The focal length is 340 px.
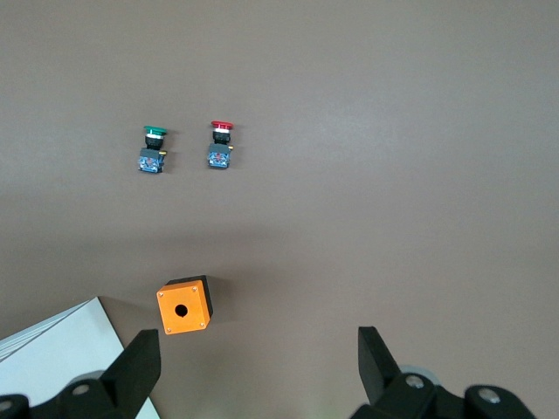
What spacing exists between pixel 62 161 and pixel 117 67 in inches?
7.71

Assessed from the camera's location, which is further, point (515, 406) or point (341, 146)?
point (341, 146)

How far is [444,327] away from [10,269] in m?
0.828

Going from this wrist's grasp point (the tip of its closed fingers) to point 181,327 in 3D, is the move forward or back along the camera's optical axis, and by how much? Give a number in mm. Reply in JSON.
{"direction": "forward", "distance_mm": 413}

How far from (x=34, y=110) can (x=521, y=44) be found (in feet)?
2.816

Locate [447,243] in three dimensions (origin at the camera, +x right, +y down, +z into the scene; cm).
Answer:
(30.5, 5.9, 61.8)

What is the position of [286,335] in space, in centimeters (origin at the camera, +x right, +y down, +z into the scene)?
(1.0, 23.8, 64.3)

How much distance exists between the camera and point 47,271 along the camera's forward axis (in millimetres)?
631

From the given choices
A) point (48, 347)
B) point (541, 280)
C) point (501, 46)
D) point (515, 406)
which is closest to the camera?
point (515, 406)

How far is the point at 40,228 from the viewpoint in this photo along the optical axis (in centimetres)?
62.2

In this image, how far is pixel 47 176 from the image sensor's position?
2.003ft

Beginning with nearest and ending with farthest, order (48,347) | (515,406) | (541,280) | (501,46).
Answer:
(515,406)
(48,347)
(501,46)
(541,280)

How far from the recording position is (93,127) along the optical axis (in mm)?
600

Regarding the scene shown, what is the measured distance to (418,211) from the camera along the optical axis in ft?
2.008

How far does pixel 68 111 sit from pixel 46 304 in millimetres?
365

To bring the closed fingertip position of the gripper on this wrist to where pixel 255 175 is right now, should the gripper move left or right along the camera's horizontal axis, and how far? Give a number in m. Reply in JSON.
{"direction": "left", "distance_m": 0.036}

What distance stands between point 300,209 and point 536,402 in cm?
59.6

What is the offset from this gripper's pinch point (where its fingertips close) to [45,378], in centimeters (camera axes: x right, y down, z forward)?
(-30.6, 16.6, 28.7)

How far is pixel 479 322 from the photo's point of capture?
0.635 metres

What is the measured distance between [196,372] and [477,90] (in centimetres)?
73.4

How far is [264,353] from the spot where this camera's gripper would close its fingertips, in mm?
530

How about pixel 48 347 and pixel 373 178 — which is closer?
pixel 48 347

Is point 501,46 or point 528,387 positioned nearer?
point 501,46

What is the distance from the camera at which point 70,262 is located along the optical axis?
2.063 feet

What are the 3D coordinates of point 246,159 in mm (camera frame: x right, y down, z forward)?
(-62, -92, 605)

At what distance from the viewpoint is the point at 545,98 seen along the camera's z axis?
58.5cm

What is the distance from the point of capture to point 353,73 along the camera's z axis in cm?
58.5
